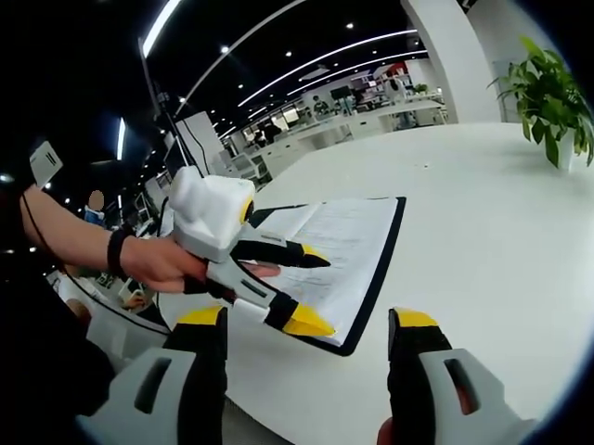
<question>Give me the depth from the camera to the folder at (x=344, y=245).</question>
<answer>It's about 315 millimetres away.</answer>
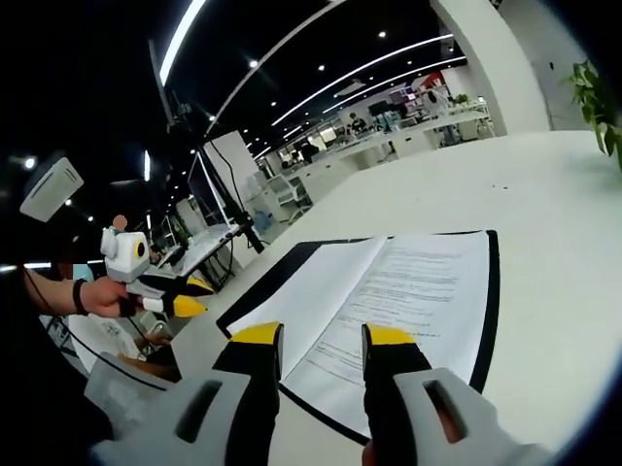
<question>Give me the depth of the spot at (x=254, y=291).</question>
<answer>It's about 455 millimetres away.</answer>
